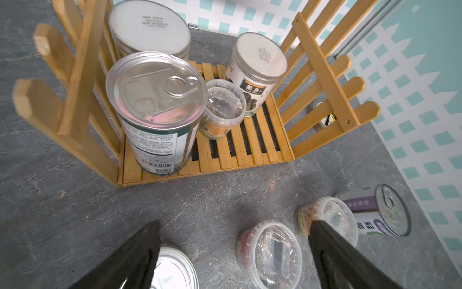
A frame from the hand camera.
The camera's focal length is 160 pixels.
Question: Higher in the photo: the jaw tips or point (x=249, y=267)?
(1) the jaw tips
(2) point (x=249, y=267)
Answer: (1)

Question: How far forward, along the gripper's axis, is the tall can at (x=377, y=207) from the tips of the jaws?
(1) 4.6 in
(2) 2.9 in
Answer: (1)

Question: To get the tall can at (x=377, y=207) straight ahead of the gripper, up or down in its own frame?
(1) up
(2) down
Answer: (2)

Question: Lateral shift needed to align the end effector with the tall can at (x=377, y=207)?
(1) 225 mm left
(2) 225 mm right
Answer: (2)

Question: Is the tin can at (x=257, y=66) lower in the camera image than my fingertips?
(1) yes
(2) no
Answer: (2)

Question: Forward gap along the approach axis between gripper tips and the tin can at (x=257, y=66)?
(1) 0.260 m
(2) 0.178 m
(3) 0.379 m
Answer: (2)

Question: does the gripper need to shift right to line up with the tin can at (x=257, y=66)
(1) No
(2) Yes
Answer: (2)

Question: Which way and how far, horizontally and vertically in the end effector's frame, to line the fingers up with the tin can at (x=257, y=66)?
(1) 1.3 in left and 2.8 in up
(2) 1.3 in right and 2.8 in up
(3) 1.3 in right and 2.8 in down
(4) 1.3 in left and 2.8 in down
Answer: (2)

